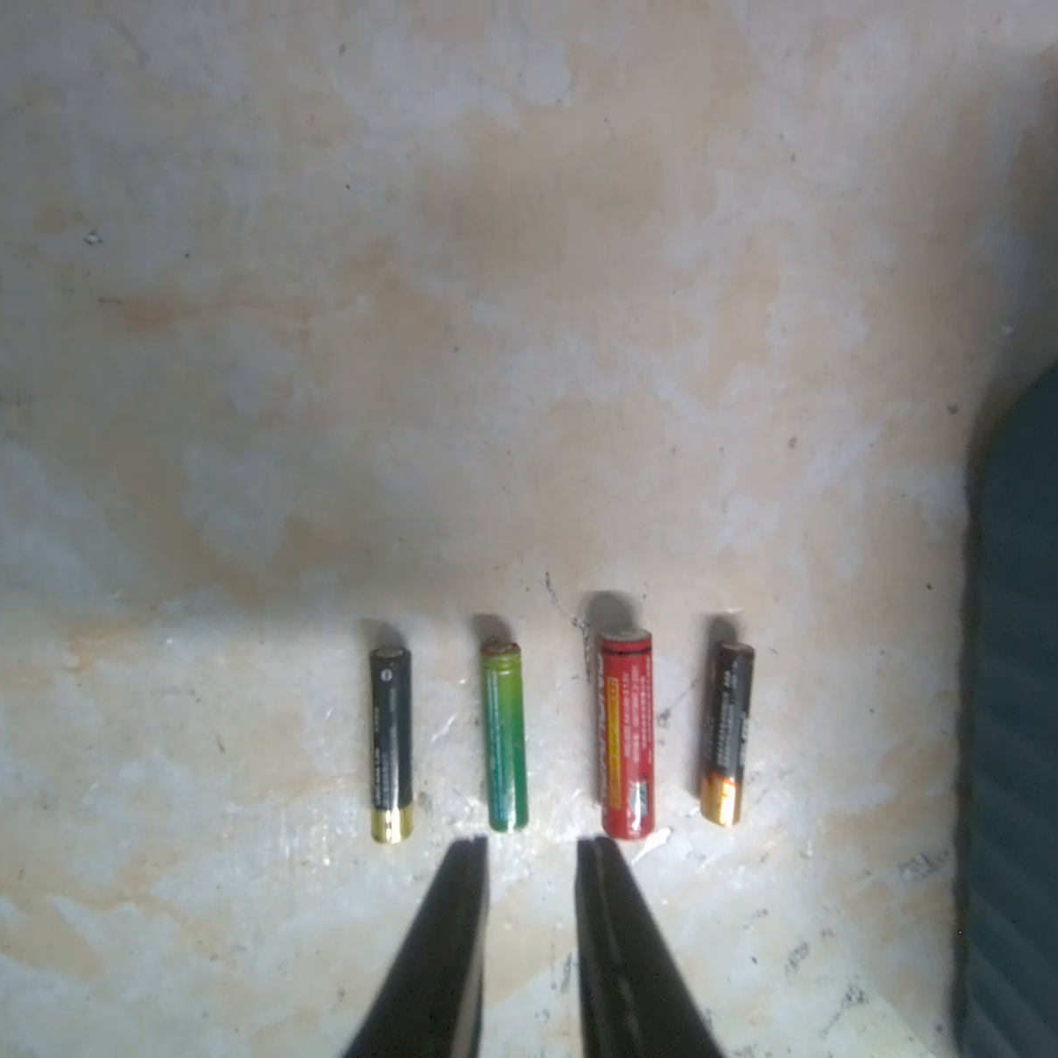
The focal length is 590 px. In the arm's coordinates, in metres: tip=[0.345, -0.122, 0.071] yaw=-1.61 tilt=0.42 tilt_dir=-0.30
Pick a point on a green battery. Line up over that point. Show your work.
Green battery: pixel (505, 737)
Spot straight below the gripper: (525, 740)
Offset right in the image: about -0.004 m
Offset up in the image: about 0.001 m
Image right, in the arm's axes = (cos(yaw), sin(yaw)) = (cos(-1.61), sin(-1.61)) = (-0.039, -0.999)
Image up, in the arm's axes = (-sin(yaw), cos(yaw)) = (0.999, -0.039)
Move = offset right * image right + offset up * image up = -0.004 * (-0.039, -0.999) + 0.001 * (0.999, -0.039) = (0.001, 0.004) m
Goal = tip + move = (0.345, -0.122) + (0.001, 0.004) = (0.346, -0.118) m
Distance to move = sqrt(0.001^2 + 0.004^2) = 0.004 m
Lined up before moving (within 0.02 m)? 0.004 < 0.02, so yes
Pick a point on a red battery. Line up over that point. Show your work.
Red battery: pixel (627, 733)
Spot straight below the gripper: (525, 740)
Offset right in the image: about 0.025 m
Offset up in the image: about 0.002 m
Image right, in the arm's axes = (cos(yaw), sin(yaw)) = (cos(-1.61), sin(-1.61)) = (-0.039, -0.999)
Image up, in the arm's axes = (-sin(yaw), cos(yaw)) = (0.999, -0.039)
Move = offset right * image right + offset up * image up = 0.025 * (-0.039, -0.999) + 0.002 * (0.999, -0.039) = (0.001, -0.025) m
Goal = tip + move = (0.345, -0.122) + (0.001, -0.025) = (0.346, -0.147) m
Distance to move = sqrt(0.001^2 + (-0.025)^2) = 0.025 m
Lined up before moving (within 0.02 m)? 0.025 >= 0.02, so no
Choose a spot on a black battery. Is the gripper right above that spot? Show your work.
Black battery: pixel (391, 741)
Spot straight below the gripper: (525, 740)
Offset right in the image: about -0.031 m
Offset up in the image: about 0.002 m
Image right, in the arm's axes = (cos(yaw), sin(yaw)) = (cos(-1.61), sin(-1.61)) = (-0.039, -0.999)
Image up, in the arm's axes = (-sin(yaw), cos(yaw)) = (0.999, -0.039)
Move = offset right * image right + offset up * image up = -0.031 * (-0.039, -0.999) + 0.002 * (0.999, -0.039) = (0.003, 0.031) m
Goal = tip + move = (0.345, -0.122) + (0.003, 0.031) = (0.348, -0.091) m
Distance to move = sqrt(0.003^2 + 0.031^2) = 0.031 m
Lined up (within 0.02 m)? 0.031 >= 0.02, so no
